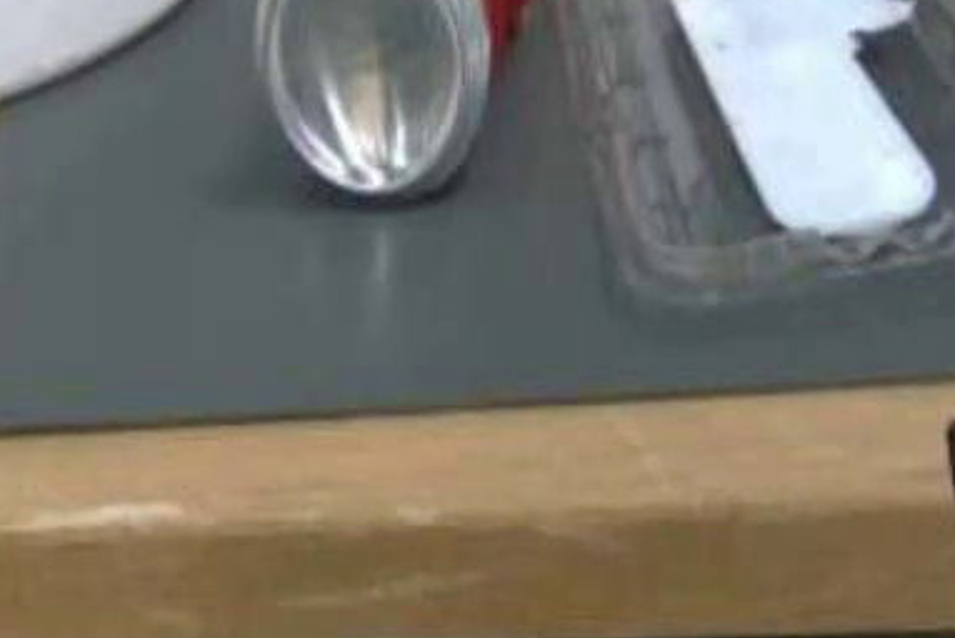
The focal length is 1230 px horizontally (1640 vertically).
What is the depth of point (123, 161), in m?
0.34
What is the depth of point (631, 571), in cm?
21.4
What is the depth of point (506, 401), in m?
0.23
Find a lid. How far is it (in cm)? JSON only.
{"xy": [376, 43], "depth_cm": 27.9}
